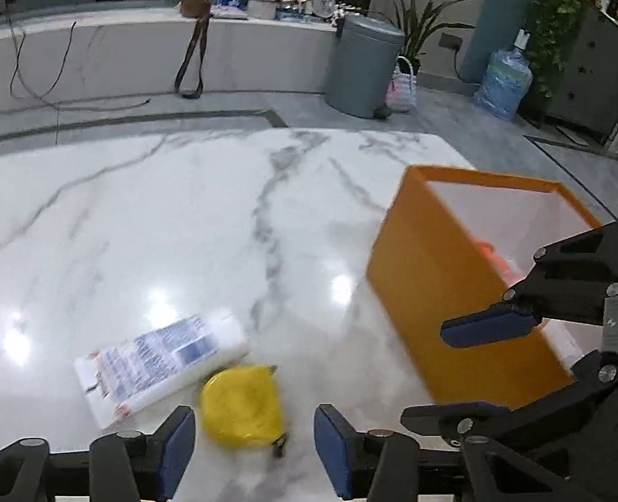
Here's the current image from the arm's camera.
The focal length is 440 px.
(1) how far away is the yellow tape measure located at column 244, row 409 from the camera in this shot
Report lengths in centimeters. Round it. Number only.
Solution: 26
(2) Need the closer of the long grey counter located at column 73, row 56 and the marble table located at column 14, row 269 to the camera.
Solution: marble table
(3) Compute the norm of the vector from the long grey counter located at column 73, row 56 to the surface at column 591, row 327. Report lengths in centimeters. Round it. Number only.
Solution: 166
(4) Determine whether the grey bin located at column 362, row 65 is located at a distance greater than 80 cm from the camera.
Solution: yes
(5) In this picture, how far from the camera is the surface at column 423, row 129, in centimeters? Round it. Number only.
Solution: 191
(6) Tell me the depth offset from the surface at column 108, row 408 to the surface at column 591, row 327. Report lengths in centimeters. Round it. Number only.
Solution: 15
